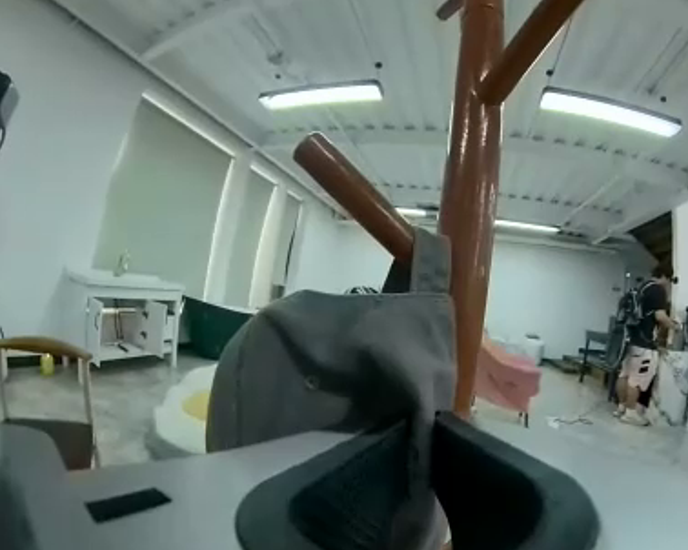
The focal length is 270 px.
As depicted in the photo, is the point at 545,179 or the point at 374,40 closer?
the point at 374,40

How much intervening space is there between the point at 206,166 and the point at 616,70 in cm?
441.8

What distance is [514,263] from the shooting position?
4.253 metres

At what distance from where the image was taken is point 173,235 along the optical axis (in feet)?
10.832

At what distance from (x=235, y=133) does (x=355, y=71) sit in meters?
2.089

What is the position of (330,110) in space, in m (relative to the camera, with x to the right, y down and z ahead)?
(-0.223, -1.824, 2.876)

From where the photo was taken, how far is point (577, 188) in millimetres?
2856

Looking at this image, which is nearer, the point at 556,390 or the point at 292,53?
the point at 292,53

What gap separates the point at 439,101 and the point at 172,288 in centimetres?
314.9

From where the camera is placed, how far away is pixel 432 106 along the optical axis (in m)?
2.403

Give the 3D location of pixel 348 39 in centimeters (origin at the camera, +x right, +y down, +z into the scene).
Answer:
(-7.0, -185.3, 183.0)

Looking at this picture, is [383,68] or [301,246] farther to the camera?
[301,246]

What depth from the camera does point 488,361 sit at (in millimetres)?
1831

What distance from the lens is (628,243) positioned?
336.0cm

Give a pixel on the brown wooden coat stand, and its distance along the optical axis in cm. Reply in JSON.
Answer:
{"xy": [472, 162], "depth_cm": 13.2}

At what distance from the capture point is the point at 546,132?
2.130 metres

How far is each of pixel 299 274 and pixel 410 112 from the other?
347.7 centimetres

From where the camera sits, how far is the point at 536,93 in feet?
5.656

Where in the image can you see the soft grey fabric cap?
(324,359)
